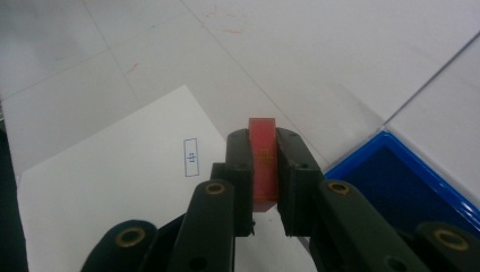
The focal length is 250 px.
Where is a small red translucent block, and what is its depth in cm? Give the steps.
Location: (262, 128)
Edges: (262, 117), (265, 210)
Size in the image = √((265 − 262)² + (210 − 117)²) = 93 px
Actual size ≈ 4.0 cm
Depth = focal length × actual size ÷ size in the image = 250 × 4.0 ÷ 93 = 10.8 cm
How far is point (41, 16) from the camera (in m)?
0.274
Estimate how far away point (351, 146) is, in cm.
17.6
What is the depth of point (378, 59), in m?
0.211
